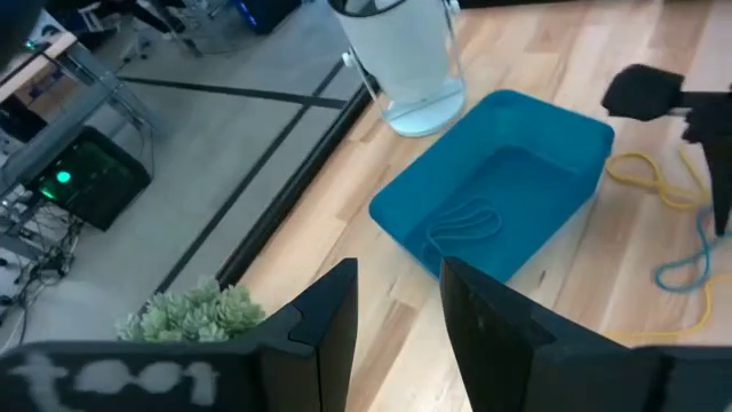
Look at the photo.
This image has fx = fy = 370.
measured depth of the spot at pixel (x=170, y=116) - 3.06 m
depth of the spot at pixel (x=36, y=317) - 2.21 m
more distant of the spot at pixel (x=109, y=288) / the spot at pixel (x=554, y=203) - The spot at pixel (x=109, y=288)
the spot at pixel (x=224, y=124) depth value - 2.59 m
the spot at pixel (x=118, y=157) camera depth - 2.40 m
